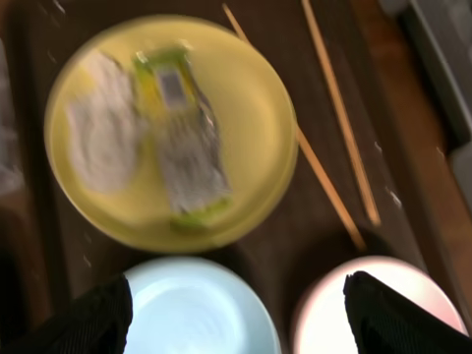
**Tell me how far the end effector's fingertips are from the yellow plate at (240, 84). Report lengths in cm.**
The gap is 20.9 centimeters.

